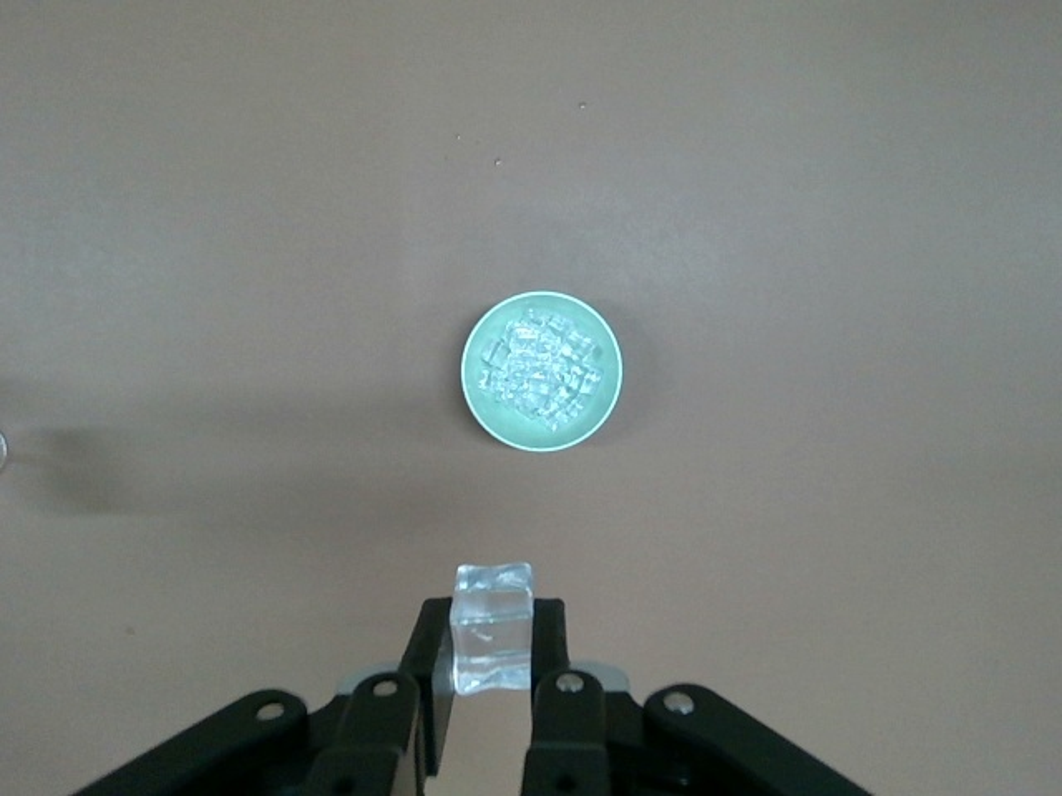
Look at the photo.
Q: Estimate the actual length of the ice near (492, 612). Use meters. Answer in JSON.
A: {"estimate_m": 0.026}
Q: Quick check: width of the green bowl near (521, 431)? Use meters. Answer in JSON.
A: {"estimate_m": 0.135}
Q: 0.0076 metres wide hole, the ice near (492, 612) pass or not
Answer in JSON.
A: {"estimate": false}
